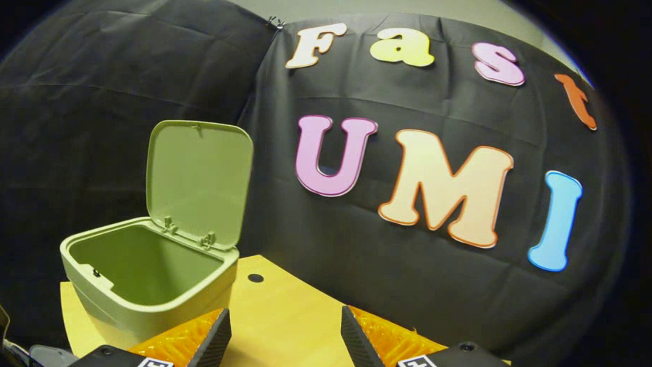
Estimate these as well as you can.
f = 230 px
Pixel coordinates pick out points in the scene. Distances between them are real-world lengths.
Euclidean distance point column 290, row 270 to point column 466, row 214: 61.8 cm.
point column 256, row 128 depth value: 95.9 cm.
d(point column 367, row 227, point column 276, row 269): 38.3 cm.
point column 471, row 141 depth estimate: 53.6 cm.
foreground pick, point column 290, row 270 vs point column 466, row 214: Point column 466, row 214.
